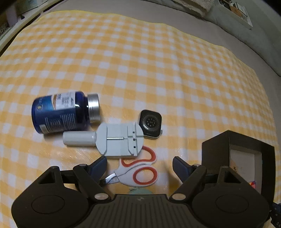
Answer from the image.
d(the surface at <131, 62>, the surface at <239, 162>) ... 32.6 centimetres.
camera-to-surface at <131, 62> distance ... 25.5 centimetres.
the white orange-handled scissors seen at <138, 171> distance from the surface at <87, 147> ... 8.1 centimetres.
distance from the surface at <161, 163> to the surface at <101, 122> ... 11.1 centimetres.
